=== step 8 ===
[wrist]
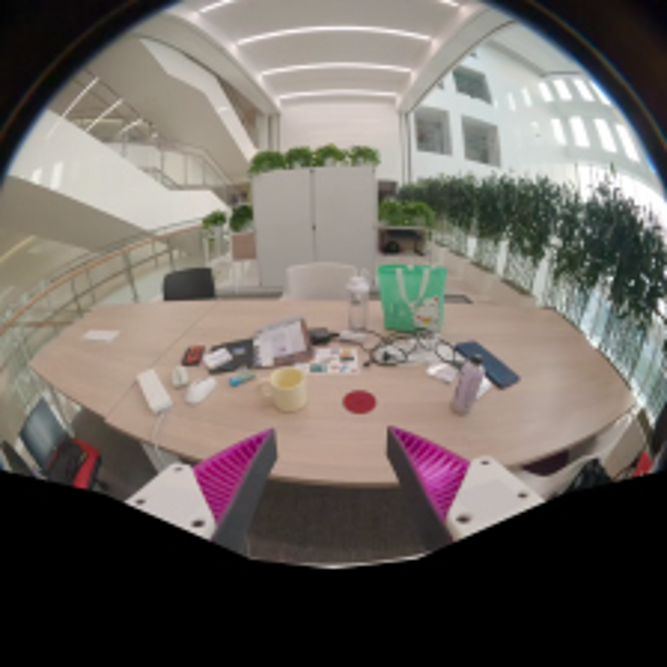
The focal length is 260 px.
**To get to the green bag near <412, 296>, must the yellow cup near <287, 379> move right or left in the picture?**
right

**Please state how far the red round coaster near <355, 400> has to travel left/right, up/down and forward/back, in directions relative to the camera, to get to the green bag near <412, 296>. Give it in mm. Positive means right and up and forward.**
[+239, +324, +267]

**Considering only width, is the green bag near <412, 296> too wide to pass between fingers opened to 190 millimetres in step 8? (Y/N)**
Y

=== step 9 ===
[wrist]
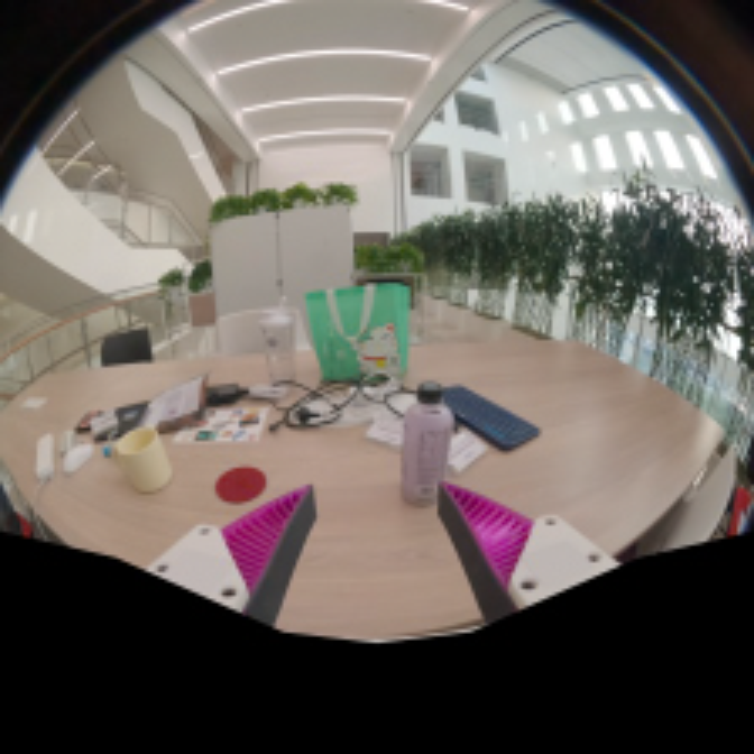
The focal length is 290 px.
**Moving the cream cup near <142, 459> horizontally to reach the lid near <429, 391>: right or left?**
right

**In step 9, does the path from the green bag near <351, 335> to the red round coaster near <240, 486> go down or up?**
down

